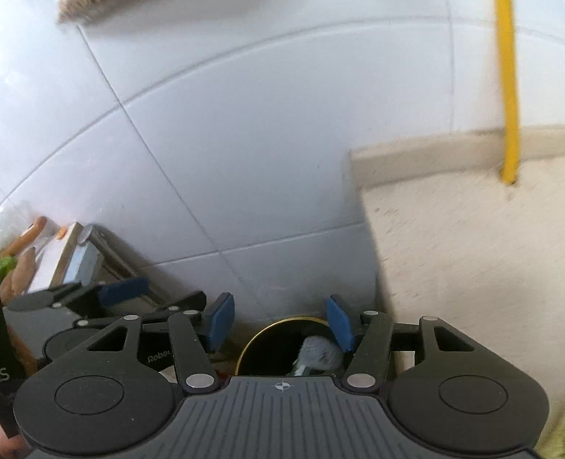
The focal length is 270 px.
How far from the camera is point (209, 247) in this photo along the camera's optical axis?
1.171 feet

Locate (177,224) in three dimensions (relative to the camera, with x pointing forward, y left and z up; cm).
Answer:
(32.4, 13.2, 0.7)

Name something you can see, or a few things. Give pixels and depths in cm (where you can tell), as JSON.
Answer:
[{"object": "beige speckled stone desk", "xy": [465, 264], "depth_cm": 18.9}, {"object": "yellow vertical pipe", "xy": [507, 100]}, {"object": "white tiled wall", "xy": [246, 137], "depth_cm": 24.1}]

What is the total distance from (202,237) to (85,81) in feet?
0.78

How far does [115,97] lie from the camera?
0.19 m

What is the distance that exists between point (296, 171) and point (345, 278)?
8.17 inches

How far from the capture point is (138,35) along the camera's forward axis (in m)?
0.16

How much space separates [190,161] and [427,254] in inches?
9.46

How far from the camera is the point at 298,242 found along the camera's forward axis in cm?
34.8

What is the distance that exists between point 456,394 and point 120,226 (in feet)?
1.26

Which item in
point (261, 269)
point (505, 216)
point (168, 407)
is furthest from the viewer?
point (261, 269)

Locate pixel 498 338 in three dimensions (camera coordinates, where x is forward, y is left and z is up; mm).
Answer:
(141, -160, -79)

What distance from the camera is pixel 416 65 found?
0.18m

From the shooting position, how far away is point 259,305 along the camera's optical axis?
468 mm

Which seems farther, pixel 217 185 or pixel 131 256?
pixel 131 256

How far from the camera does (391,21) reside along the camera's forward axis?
0.16 m

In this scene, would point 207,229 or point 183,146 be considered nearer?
point 183,146

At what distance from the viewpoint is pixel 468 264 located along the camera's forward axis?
18.8cm
